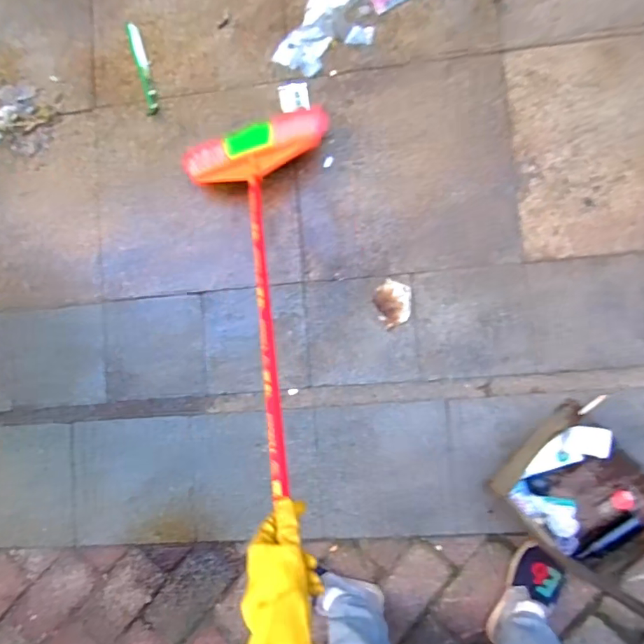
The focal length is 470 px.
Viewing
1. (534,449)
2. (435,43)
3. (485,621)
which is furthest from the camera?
(435,43)

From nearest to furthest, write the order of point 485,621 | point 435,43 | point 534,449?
1. point 534,449
2. point 485,621
3. point 435,43

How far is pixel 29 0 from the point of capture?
123.6 centimetres

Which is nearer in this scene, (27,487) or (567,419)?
(567,419)

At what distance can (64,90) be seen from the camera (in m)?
1.199

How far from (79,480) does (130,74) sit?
3.390 feet

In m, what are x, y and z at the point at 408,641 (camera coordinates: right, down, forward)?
(0.188, 0.711, 1.032)

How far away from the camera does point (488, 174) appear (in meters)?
1.148

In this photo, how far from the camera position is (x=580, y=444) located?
95.2 cm

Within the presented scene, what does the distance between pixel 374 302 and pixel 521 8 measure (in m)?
0.775

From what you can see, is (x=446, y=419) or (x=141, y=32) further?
(x=141, y=32)

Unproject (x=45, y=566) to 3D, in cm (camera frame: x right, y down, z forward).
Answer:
(-67.9, 60.0, 106.8)

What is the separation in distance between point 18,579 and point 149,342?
0.663m

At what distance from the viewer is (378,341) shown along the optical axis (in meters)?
1.090

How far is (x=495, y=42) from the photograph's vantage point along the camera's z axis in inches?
46.04

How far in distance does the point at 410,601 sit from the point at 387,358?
54.2cm

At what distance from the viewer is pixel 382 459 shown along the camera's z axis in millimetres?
1074

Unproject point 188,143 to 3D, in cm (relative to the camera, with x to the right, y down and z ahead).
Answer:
(-33.4, -44.2, 115.0)

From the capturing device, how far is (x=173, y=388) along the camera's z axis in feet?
3.616

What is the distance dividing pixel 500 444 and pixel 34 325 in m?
1.148

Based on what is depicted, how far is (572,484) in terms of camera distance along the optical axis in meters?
0.969

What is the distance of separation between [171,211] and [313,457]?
2.270 feet

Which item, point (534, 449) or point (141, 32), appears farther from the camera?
point (141, 32)
